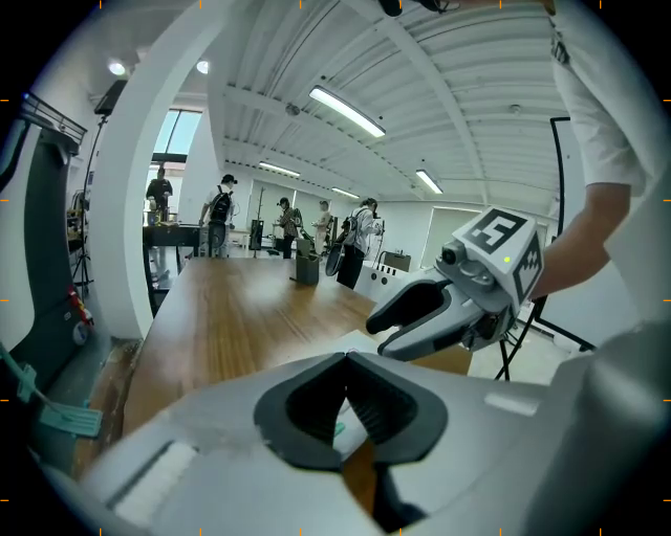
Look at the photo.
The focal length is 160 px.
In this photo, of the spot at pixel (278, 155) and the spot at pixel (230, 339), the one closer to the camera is the spot at pixel (230, 339).
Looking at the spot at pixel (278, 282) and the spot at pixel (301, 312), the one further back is the spot at pixel (278, 282).
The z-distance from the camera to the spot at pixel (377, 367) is 0.080m.
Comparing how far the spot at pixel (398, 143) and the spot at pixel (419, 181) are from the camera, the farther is the spot at pixel (419, 181).
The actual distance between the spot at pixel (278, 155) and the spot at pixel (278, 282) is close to 4.451m.
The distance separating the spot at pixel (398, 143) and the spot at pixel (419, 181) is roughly 1.571m.
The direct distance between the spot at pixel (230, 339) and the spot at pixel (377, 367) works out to 0.269m.
